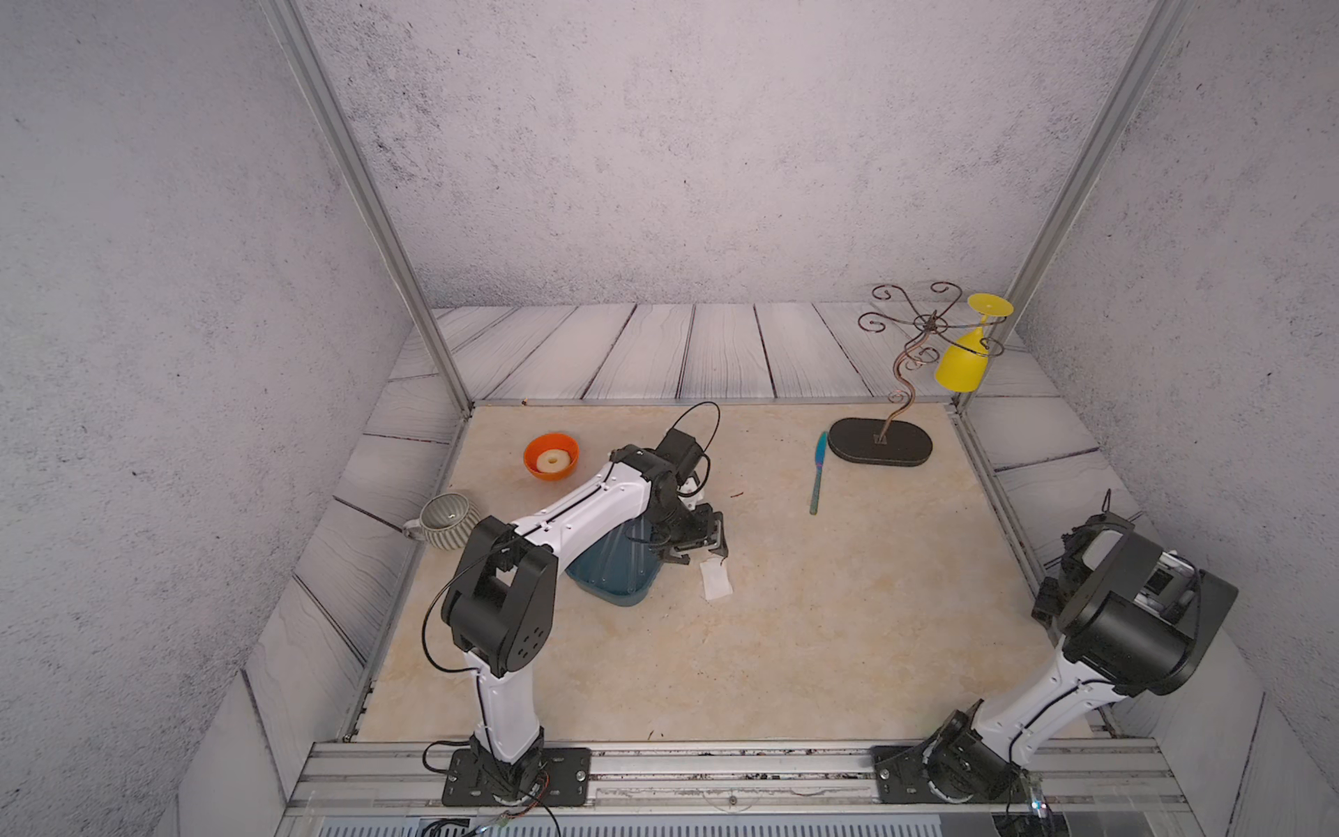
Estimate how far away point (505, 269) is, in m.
1.019
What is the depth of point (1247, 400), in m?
0.635
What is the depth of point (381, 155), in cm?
86.0
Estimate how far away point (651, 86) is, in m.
0.798
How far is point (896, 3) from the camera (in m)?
0.719
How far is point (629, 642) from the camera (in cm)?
88.2
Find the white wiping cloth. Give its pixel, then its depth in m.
(715, 579), 0.929 m
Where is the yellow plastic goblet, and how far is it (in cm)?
(962, 367), 99.0 cm
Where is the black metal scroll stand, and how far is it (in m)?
(888, 441), 1.133 m
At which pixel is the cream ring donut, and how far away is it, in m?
(549, 460), 1.077 m
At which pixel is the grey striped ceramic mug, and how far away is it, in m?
(437, 524), 1.008 m
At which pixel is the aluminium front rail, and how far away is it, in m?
(336, 775), 0.756 m
